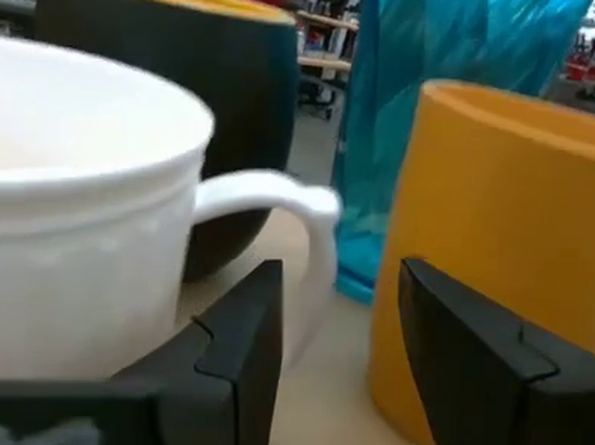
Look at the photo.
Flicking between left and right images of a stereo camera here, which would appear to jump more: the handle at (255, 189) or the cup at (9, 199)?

the cup

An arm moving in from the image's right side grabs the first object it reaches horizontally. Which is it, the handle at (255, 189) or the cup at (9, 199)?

the handle

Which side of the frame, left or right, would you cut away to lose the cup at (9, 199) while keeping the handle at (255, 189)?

left

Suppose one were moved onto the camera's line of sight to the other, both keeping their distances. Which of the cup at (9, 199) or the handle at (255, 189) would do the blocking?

the cup

